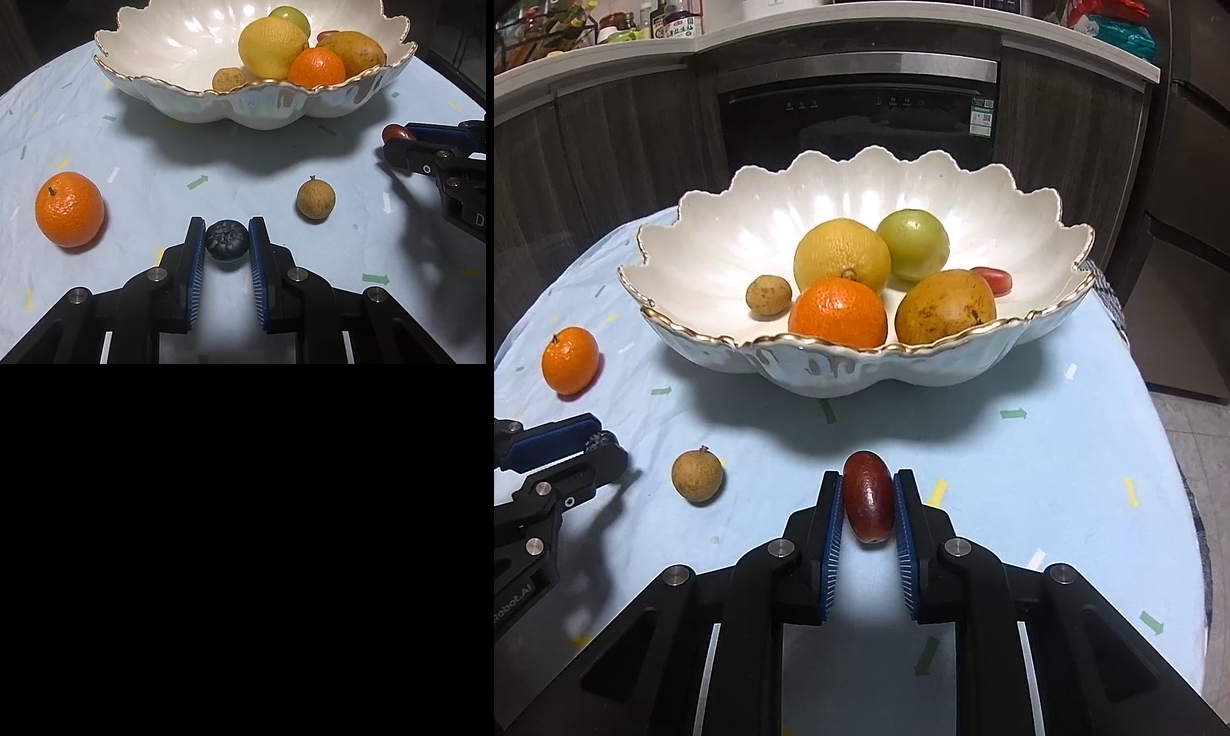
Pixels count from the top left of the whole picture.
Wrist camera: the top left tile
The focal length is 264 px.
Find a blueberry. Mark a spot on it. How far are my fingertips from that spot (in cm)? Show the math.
Where the fingertips would meet: pixel (226, 226), depth ≈ 13.1 cm
Blueberry: pixel (226, 239), depth ≈ 12.2 cm
Forward = object depth − fingertip depth = 12.2 − 13.1 = -0.9 cm
Right of the fingertips ≈ 0.1 cm
Down from the fingertips ≈ 0.4 cm
Distance = √(forward² + right² + down²) = √((-0.9)² + 0.1² + 0.4²) = 1.0 cm
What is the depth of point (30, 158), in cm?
19.6
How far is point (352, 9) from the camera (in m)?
0.240
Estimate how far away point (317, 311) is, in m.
0.060
